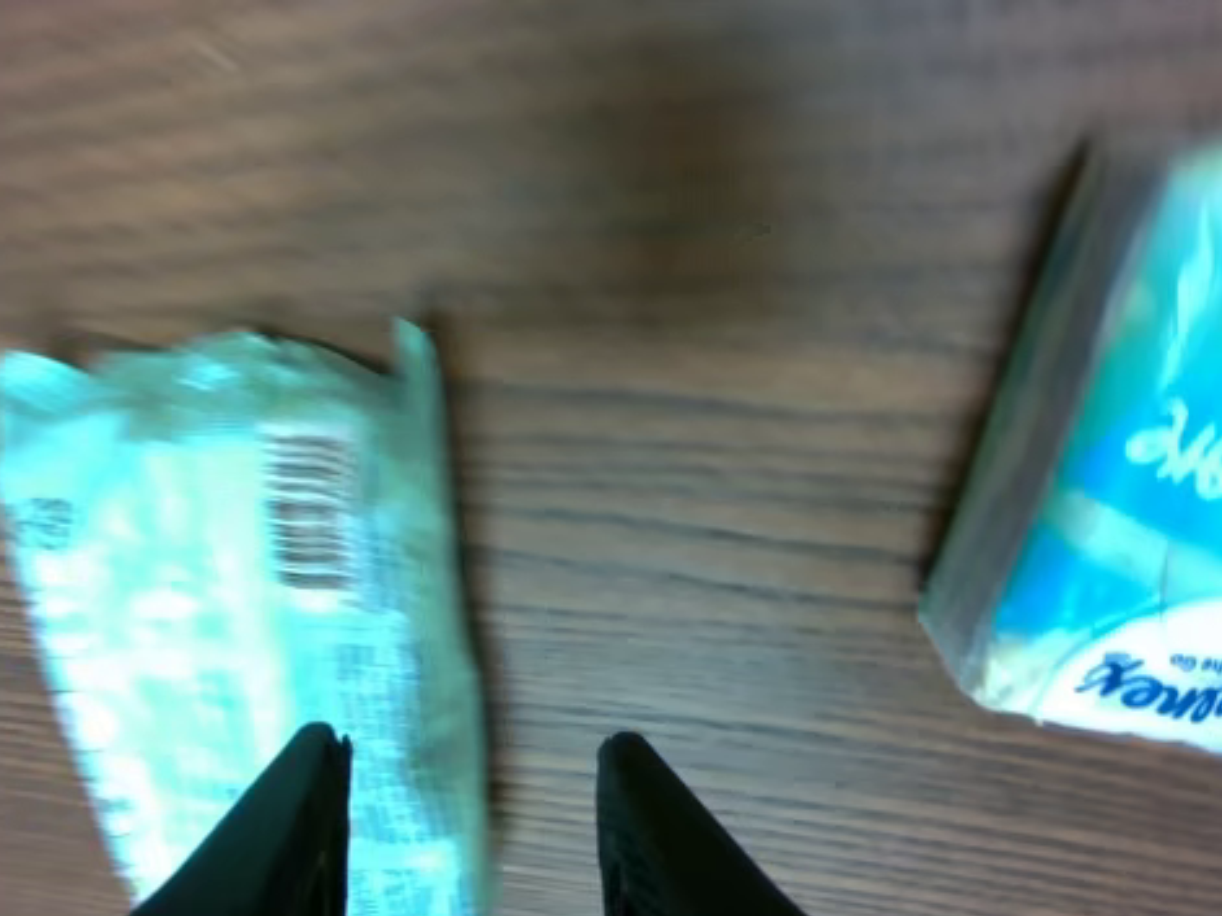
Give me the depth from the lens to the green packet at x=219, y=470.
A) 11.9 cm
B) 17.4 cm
A) 11.9 cm
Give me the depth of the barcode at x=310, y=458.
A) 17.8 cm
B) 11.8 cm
B) 11.8 cm
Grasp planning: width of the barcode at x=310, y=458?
1.1 cm.
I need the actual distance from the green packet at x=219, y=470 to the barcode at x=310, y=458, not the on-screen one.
1.3 cm.
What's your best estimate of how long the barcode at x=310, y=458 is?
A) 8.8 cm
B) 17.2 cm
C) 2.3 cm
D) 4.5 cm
C) 2.3 cm
